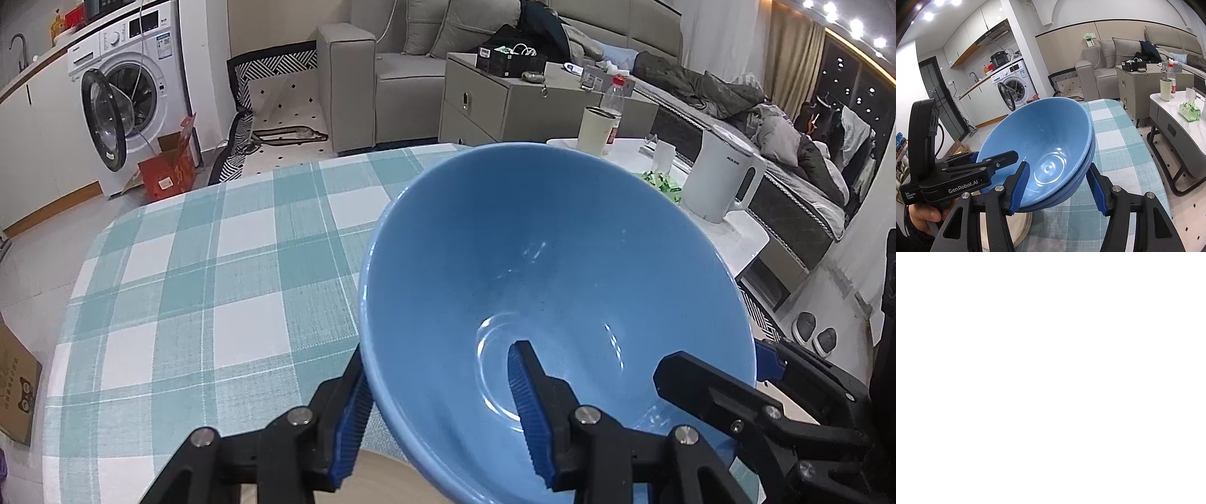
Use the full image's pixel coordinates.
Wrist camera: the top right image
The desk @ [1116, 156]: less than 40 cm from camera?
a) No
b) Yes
b)
